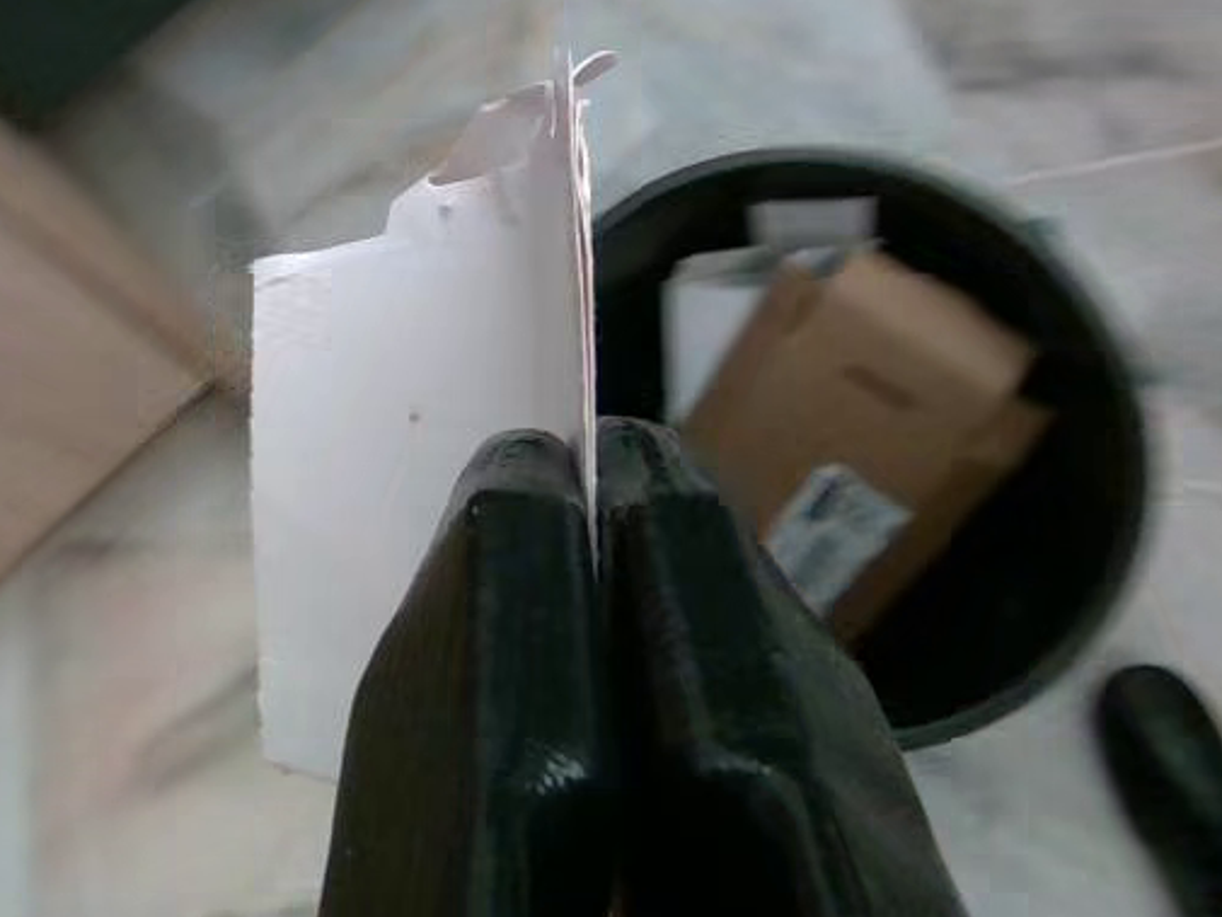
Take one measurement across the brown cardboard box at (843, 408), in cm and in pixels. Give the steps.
Actual span ≈ 15.3 cm
Edges: (749, 325), (965, 516)
Span in the image = √((965 − 749)² + (516 − 325)²) = 288 px
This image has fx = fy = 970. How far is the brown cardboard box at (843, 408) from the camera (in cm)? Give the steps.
Depth = focal length × actual span / span in the image = 970 × 15.3 / 288 = 51.5 cm
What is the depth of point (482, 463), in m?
0.084
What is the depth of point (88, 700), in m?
0.785
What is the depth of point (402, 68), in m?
0.899
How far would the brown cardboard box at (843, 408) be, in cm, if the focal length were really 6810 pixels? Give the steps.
Depth = focal length × actual span / span in the image = 6810 × 15.3 / 288 = 361.8 cm
